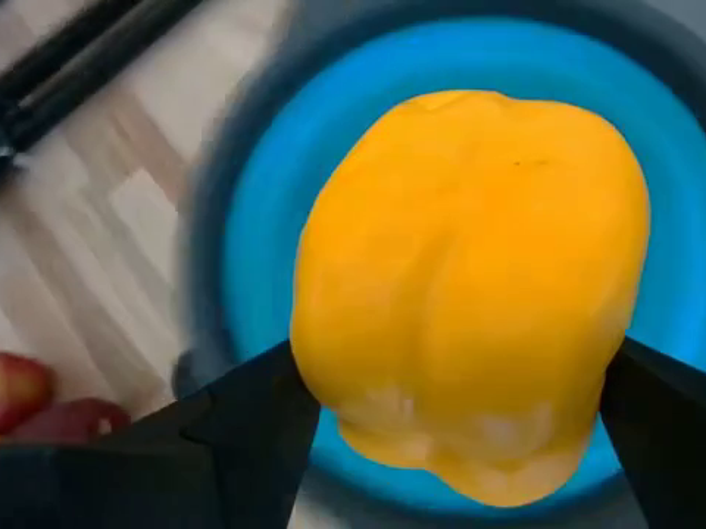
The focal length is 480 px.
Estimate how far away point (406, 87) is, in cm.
19.1
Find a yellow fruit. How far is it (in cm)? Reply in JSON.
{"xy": [474, 243], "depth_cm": 7.9}
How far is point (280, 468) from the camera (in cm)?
8.0
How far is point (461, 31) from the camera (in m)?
0.18
